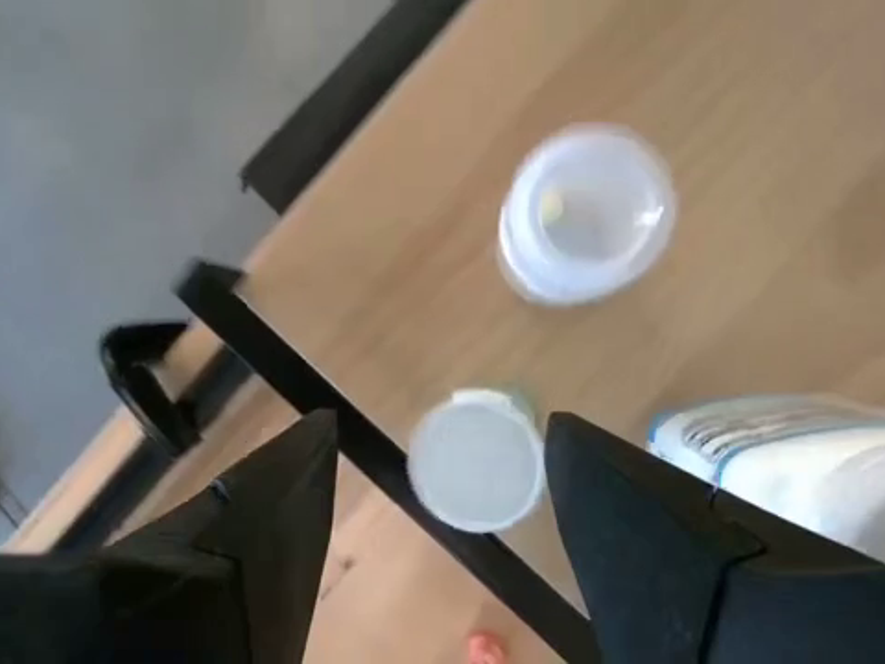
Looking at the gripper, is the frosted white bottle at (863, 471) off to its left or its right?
right
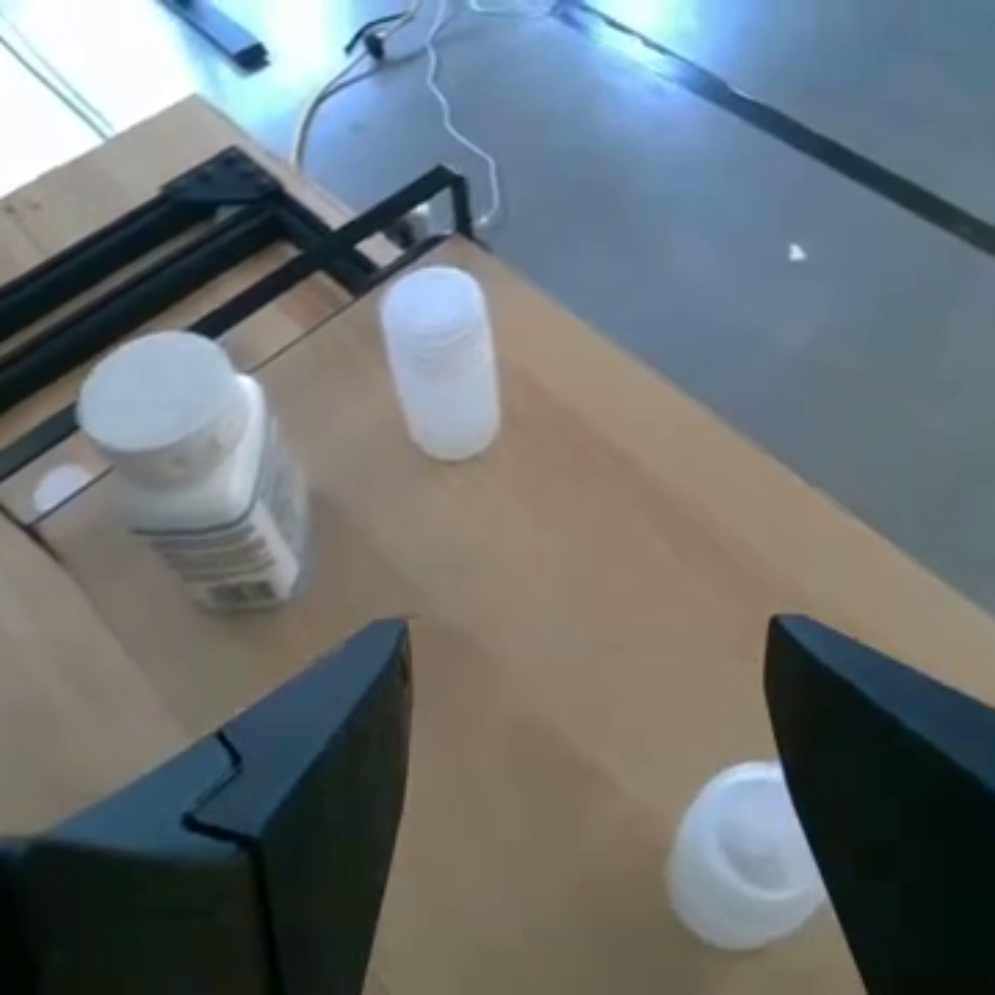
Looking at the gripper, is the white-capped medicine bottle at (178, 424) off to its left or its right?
left
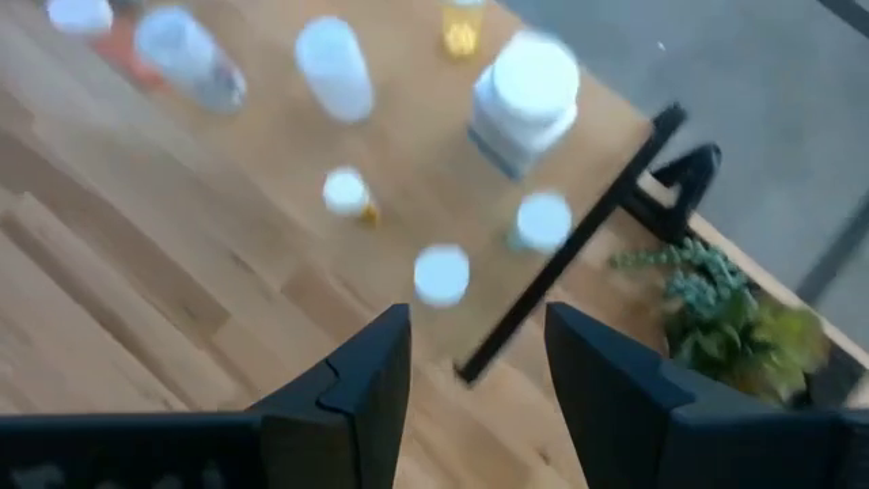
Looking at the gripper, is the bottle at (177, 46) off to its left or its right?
left
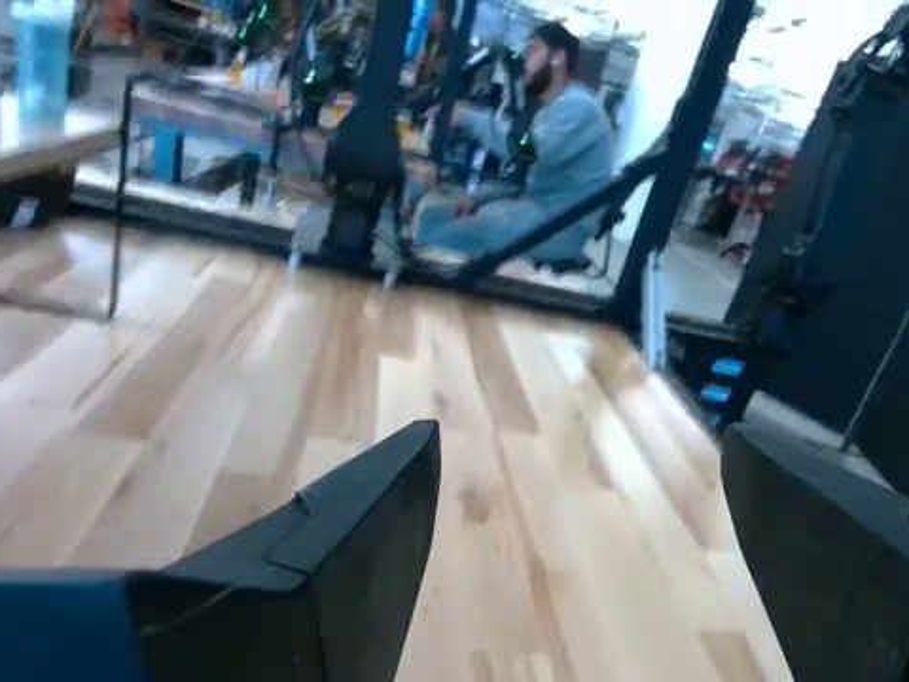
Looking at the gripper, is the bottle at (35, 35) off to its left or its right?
left
